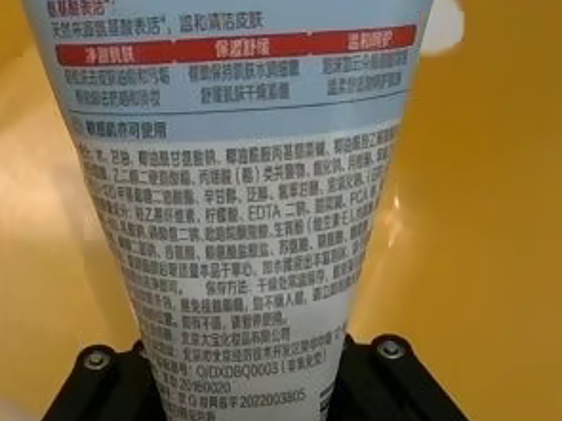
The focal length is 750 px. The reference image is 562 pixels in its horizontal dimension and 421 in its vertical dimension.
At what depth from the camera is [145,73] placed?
8.6 cm

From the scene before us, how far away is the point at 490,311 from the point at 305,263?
154mm

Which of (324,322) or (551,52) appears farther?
(551,52)

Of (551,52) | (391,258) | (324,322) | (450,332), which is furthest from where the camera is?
(391,258)

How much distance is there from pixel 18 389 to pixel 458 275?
6.16 inches

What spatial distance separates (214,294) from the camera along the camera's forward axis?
0.106 m

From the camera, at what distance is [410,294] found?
285 mm

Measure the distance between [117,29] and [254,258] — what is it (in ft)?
0.118

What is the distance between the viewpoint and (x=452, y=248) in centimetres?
28.2

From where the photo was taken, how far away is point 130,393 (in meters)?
0.139

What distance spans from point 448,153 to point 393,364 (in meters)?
0.147

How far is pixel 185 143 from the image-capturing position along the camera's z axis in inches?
3.58

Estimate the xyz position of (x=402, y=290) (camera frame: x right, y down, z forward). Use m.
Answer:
(0.045, 0.030, 0.287)

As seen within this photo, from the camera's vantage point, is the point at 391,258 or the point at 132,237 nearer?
the point at 132,237

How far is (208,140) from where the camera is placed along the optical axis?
0.297 feet

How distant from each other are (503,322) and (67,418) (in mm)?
146

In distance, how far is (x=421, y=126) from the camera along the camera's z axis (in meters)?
0.282

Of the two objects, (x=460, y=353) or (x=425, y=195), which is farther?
(x=425, y=195)

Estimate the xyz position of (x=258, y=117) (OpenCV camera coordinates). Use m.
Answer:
(-0.003, -0.011, 0.090)

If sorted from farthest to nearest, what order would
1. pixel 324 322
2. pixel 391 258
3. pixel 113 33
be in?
pixel 391 258 → pixel 324 322 → pixel 113 33

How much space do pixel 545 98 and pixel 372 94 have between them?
162 mm

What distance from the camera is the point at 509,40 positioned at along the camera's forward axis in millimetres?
230

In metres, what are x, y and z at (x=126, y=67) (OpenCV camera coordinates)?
(-0.018, -0.017, 0.086)
